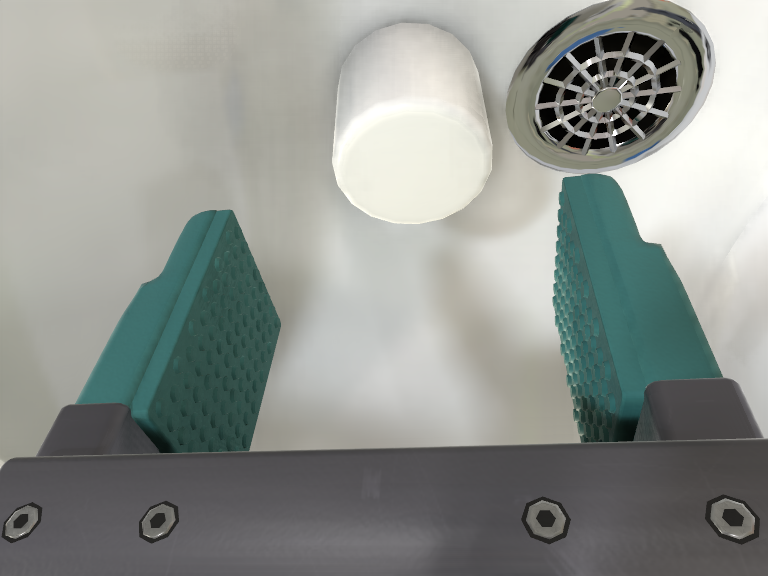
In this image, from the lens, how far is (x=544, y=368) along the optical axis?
0.269m

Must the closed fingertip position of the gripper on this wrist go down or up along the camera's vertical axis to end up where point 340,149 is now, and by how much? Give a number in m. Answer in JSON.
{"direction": "up", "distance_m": 0.031}

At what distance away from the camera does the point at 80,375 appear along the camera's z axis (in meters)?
0.182

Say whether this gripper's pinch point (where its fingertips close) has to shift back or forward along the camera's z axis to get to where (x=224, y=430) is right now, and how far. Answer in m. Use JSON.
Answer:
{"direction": "back", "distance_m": 0.020}

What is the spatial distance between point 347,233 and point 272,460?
6.59 inches

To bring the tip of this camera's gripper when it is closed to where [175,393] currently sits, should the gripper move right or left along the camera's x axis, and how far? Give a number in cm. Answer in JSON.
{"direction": "left", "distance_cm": 3.8}

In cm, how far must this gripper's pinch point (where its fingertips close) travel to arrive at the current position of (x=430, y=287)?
11.9

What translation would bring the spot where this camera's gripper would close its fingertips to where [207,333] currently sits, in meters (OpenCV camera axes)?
(-0.038, 0.015, -0.023)

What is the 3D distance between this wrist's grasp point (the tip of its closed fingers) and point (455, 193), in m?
0.044

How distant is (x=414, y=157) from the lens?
0.155 meters

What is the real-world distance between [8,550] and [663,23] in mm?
191

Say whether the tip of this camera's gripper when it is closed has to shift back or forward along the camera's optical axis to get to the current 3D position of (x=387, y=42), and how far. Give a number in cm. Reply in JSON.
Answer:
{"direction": "forward", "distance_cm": 3.0}

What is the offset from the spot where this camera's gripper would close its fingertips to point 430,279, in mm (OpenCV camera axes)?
(16, 3, 115)

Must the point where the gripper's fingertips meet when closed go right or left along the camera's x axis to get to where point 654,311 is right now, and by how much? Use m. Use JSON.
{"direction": "right", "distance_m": 0.035}

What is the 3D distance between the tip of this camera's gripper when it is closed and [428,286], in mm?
119

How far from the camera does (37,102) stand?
0.131 meters

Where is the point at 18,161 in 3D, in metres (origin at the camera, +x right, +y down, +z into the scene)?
(-0.085, -0.029, 0.133)

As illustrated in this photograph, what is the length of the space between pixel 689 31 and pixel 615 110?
0.030m

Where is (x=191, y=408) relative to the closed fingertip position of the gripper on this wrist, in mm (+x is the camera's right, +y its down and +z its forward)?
(-37, 27, -32)

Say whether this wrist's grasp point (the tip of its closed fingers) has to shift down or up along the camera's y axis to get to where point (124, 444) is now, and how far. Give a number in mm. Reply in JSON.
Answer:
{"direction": "down", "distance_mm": 30}
